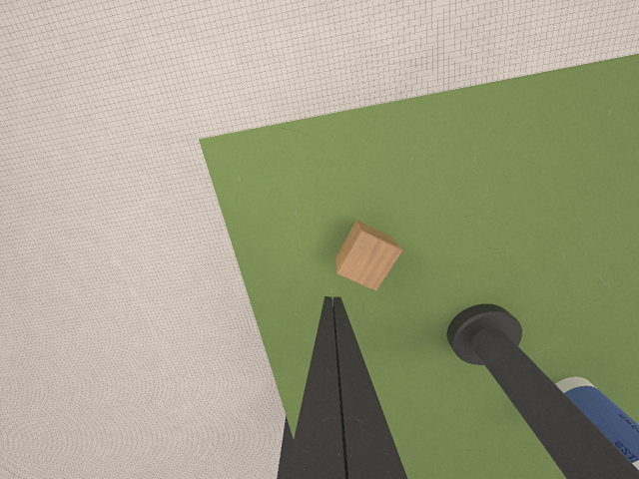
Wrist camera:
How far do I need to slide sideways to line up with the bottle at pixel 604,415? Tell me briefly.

Something like 36.3 cm to the right.

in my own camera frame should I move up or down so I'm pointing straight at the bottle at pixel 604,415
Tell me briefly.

Should be down.

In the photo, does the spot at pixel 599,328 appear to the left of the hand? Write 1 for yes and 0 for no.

0

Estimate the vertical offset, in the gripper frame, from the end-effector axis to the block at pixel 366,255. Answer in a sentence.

It's 0.2 cm up.

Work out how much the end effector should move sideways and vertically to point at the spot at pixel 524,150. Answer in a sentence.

Move 20.9 cm to the right and 10.8 cm up.

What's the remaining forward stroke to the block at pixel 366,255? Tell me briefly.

Around 8.5 cm forward.

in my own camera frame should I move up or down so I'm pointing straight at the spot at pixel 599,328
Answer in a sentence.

Nudge it down.

